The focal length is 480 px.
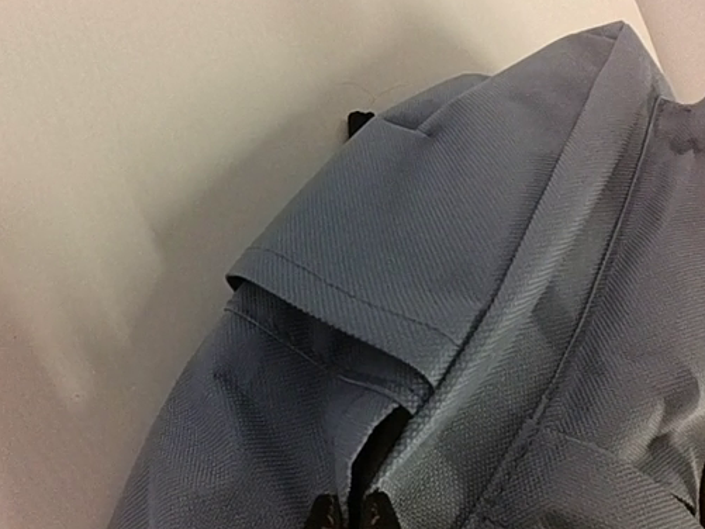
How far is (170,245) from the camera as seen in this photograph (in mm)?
160

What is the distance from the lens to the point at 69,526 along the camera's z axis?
12.8 centimetres

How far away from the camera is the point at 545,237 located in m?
0.11

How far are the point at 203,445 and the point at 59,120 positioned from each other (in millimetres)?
117

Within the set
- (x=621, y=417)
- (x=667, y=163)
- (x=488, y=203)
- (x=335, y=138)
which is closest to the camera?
(x=621, y=417)

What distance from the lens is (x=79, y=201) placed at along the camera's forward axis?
142 mm

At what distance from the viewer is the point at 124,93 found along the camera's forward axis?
152mm

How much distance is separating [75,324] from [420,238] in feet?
0.37

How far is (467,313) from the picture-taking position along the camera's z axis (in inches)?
3.98

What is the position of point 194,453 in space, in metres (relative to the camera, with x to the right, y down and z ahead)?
(-0.039, 0.047, 0.108)

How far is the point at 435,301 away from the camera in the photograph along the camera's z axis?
0.10 meters

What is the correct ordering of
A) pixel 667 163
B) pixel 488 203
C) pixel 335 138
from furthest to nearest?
1. pixel 335 138
2. pixel 667 163
3. pixel 488 203

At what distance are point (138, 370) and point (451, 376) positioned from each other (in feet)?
0.36

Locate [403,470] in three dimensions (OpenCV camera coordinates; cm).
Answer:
(1.1, 4.3, 9.4)

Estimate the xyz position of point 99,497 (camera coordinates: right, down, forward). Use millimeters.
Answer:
(-87, 80, 136)

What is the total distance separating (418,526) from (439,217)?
2.98 inches

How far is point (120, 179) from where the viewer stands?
150 mm

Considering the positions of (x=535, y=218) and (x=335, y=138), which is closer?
(x=535, y=218)

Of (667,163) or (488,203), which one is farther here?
(667,163)

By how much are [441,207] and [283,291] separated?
46 millimetres

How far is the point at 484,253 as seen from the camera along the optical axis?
0.364 ft

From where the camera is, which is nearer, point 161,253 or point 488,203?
point 488,203
